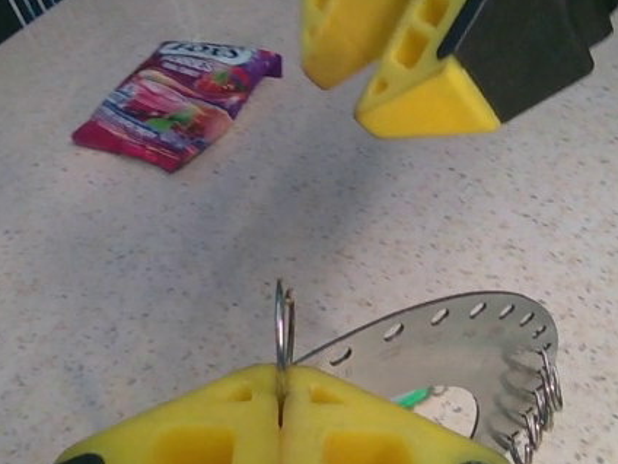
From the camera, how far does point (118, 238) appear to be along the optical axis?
1.312 ft

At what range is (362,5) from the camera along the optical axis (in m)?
0.192

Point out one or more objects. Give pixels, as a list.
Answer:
- keyring (449, 345)

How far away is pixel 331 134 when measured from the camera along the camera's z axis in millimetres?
446

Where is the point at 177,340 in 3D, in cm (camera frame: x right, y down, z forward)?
(-7.8, 6.4, 33.8)

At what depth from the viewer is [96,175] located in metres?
0.450

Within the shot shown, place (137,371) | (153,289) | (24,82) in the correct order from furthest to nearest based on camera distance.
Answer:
(24,82)
(153,289)
(137,371)

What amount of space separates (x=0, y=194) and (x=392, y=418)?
461 mm

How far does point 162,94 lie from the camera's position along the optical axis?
467 mm

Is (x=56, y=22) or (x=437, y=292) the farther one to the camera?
(x=56, y=22)

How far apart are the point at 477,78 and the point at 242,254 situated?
0.248 meters

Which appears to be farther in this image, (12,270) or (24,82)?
(24,82)

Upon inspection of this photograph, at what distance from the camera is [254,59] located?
1.590 feet

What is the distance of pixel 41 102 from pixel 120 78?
0.081 metres

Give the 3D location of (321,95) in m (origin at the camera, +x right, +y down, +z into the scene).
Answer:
(0.010, -0.117, 0.484)

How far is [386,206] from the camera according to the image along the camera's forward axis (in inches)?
15.30

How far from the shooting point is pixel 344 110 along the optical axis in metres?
0.466

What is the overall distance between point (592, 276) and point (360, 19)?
0.220 metres
